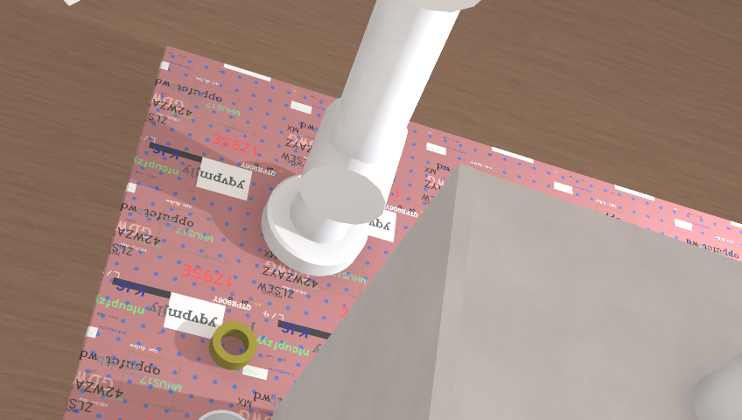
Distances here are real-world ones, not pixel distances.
Compute the norm of the vector from point 24,360 to point 334,78. Round it. Answer: 1.0 m
does point 262,115 sit closer to the lens than point 363,92 does Answer: no
How far back from the lens is point 430,96? Round it. Answer: 2.8 m
Distance of point 272,237 from the lens? Round it. Answer: 1.3 m
Which one's further back, point 24,360 or point 334,78? Answer: point 334,78
I'd like to know the distance between point 272,237 and point 587,302. Round it. Answer: 0.6 m
Estimate the camera's range to point 587,302. Round it. Answer: 0.8 m
